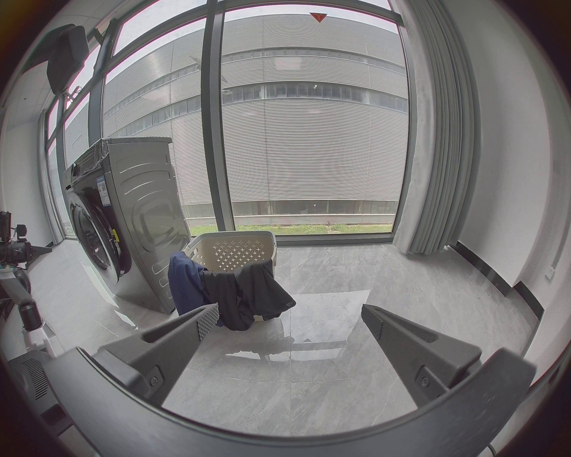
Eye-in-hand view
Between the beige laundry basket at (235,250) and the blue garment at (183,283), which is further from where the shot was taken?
the beige laundry basket
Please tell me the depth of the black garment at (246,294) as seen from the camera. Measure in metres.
0.477 m
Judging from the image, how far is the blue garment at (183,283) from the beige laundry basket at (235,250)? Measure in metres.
0.311 m
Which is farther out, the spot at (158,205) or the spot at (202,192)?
the spot at (202,192)
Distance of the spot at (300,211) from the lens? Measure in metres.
1.216 m
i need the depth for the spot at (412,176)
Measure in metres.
0.862 m
